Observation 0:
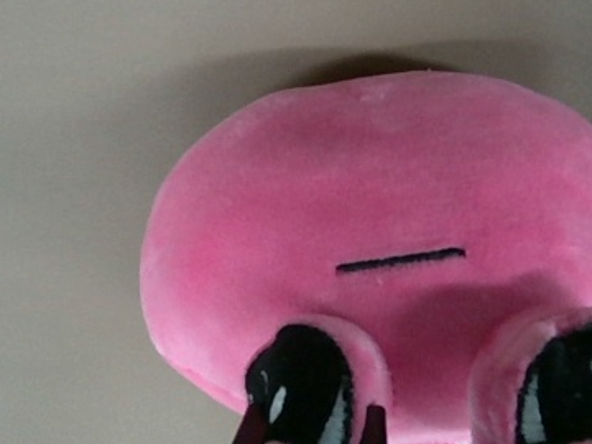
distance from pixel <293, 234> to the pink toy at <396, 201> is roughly 1.2in
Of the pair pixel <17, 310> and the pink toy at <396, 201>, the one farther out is pixel <17, 310>.
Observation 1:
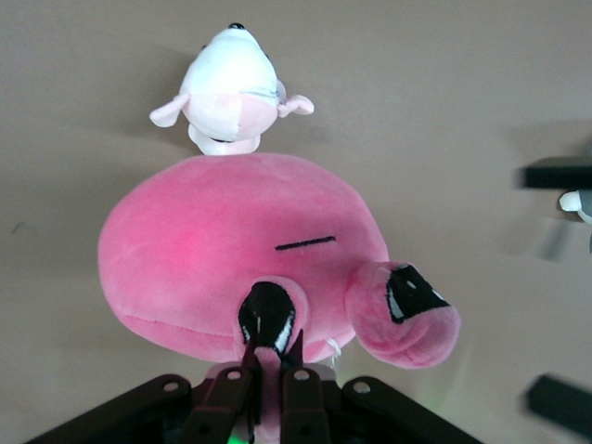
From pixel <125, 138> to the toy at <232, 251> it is 14.9in.
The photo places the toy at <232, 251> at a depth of 7.1in.
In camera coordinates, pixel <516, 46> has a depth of 24.1in.
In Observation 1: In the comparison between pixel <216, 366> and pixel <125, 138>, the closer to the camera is pixel <216, 366>.
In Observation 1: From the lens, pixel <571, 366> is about 34.3in away.
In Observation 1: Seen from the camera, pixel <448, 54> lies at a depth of 22.9in.
